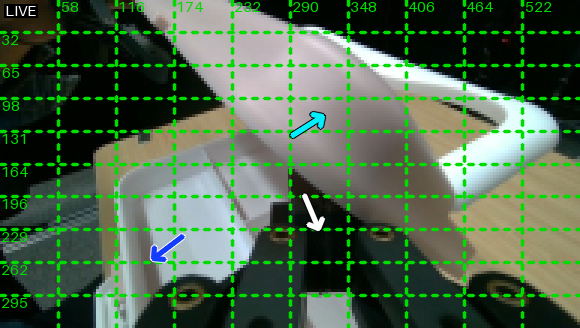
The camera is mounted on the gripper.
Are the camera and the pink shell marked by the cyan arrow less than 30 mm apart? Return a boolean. False
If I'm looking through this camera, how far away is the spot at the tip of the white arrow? The camera is 80 mm from the spot at the tip of the white arrow.
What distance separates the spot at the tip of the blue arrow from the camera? 217 mm or so.
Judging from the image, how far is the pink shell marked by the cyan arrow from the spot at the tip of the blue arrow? Best guess: 200 mm.
